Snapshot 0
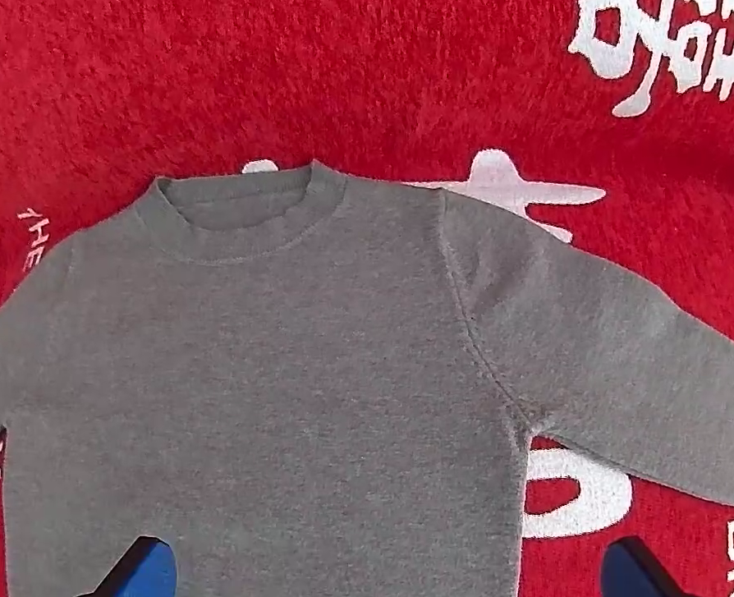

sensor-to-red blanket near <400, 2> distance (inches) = 11.6
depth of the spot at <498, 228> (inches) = 15.1
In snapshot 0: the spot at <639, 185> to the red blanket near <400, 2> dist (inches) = 10.4
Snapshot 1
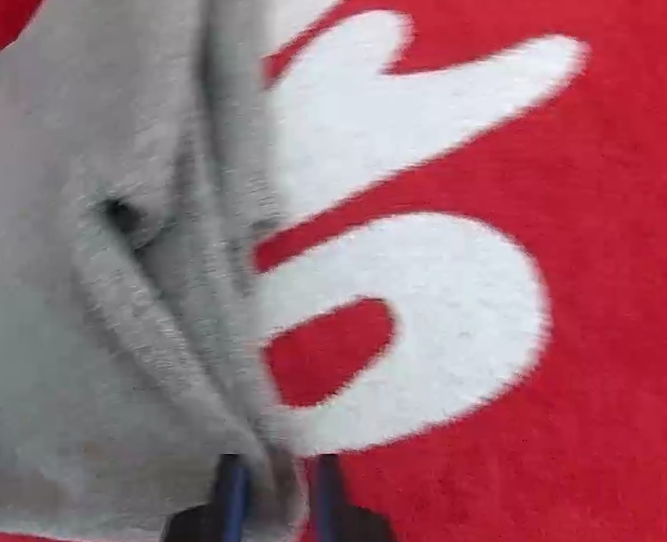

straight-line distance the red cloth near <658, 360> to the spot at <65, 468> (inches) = 7.1
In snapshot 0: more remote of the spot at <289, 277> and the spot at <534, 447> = spot at <289, 277>
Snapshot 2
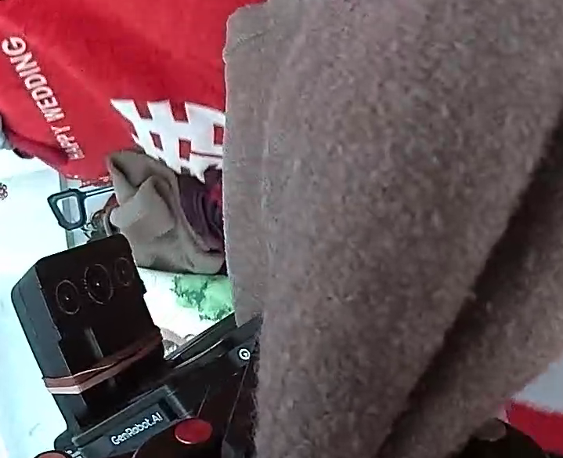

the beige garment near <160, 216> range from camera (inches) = 37.4
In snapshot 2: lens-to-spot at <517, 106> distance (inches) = 2.5
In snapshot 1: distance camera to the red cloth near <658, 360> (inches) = 3.7
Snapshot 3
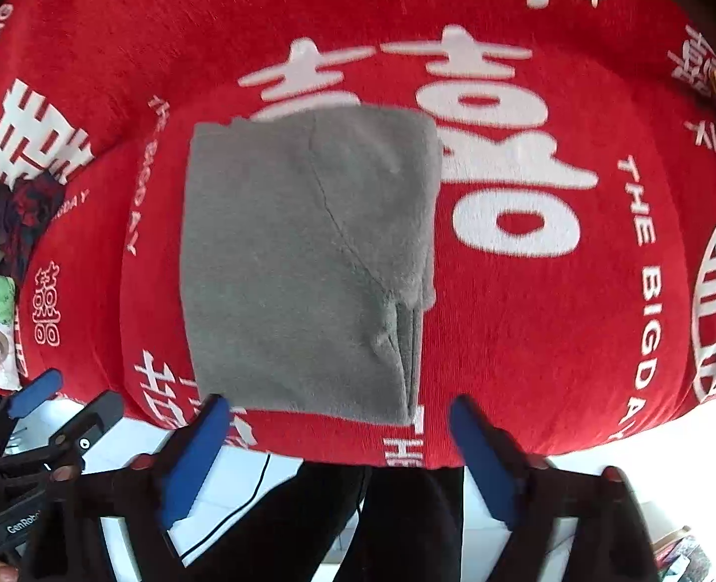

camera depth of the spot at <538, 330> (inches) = 9.0
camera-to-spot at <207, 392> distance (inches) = 9.9
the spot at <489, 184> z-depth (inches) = 9.6
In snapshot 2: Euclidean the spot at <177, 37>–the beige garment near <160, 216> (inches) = 21.9
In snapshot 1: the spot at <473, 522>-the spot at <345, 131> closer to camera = spot at <473, 522>
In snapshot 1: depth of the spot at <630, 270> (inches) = 3.9
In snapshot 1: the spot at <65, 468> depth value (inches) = 5.7
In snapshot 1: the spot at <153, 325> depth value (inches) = 5.4
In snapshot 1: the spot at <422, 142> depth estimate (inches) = 5.1
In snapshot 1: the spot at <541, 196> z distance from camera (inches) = 4.4
